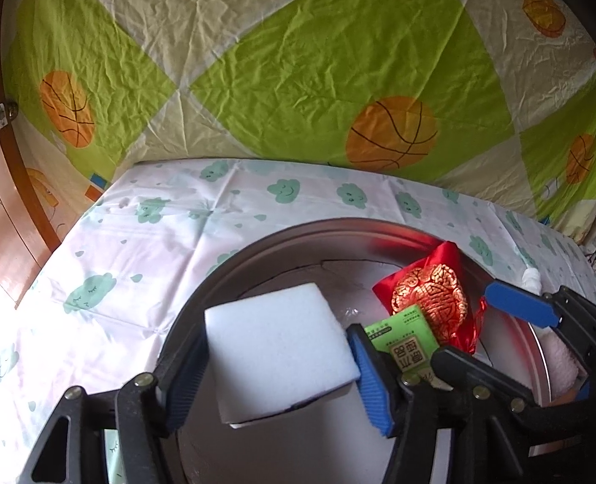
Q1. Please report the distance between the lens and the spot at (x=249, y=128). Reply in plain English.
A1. From the look of it, the spot at (x=249, y=128) is 13.8 inches from the camera.

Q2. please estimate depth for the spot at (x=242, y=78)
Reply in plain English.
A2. Along the camera's viewing axis, the spot at (x=242, y=78) is 11.4 inches out.

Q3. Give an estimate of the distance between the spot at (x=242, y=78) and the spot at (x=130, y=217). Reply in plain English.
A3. The distance separating the spot at (x=242, y=78) and the spot at (x=130, y=217) is roughly 9.3 inches.

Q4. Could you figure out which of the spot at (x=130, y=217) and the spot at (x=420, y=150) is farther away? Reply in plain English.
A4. Between the spot at (x=420, y=150) and the spot at (x=130, y=217), the one that lies farther from the camera is the spot at (x=420, y=150).

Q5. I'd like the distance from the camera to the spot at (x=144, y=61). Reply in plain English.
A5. The photo places the spot at (x=144, y=61) at a depth of 9.9 inches.

